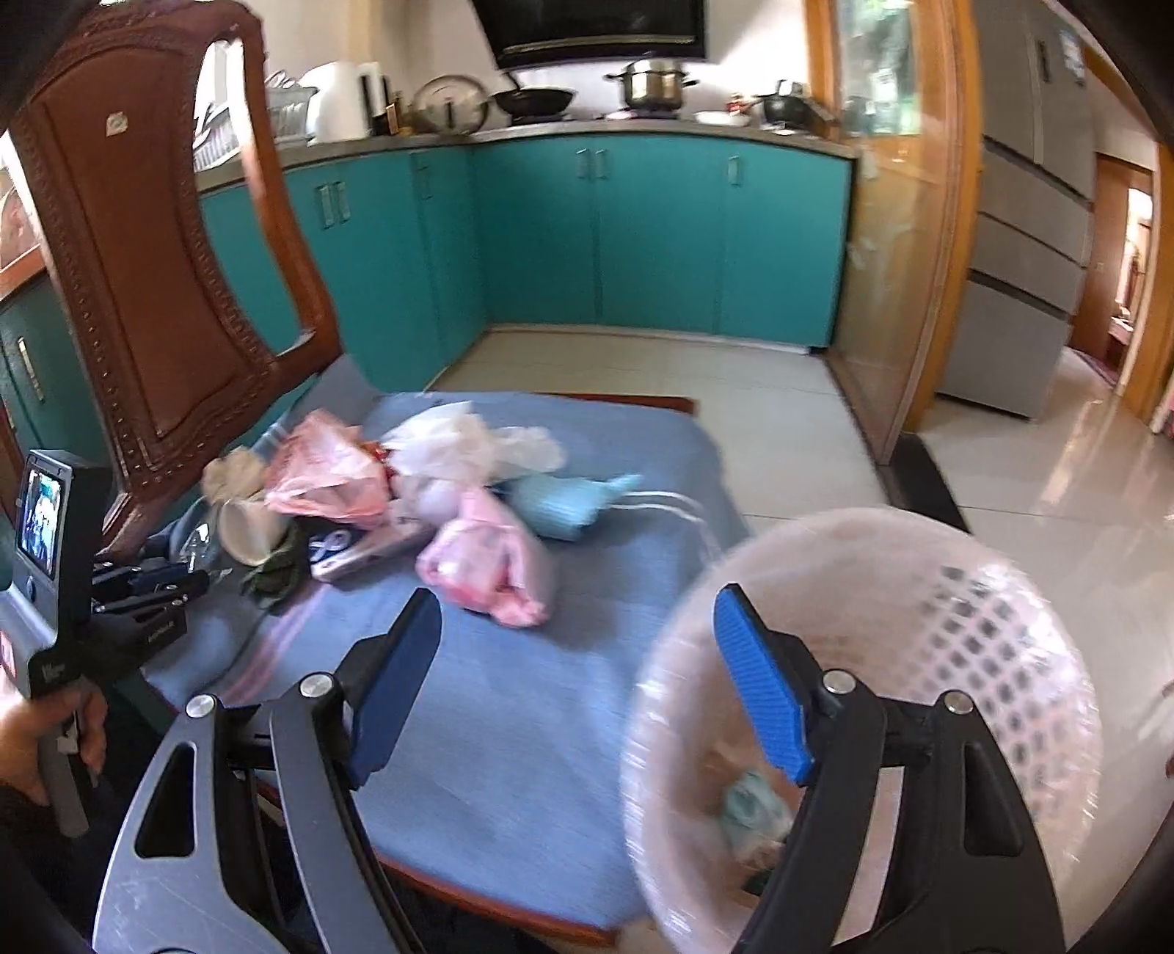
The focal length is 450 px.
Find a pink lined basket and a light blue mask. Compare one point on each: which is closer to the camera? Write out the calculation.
Pink lined basket: pixel (954, 610), depth: about 21.6 cm
Light blue mask: pixel (566, 503), depth: about 28.3 cm
Comparison: 21.6 < 28.3
Answer: pink lined basket
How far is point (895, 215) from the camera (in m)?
0.828
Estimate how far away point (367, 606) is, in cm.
26.1
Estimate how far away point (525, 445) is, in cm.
28.3
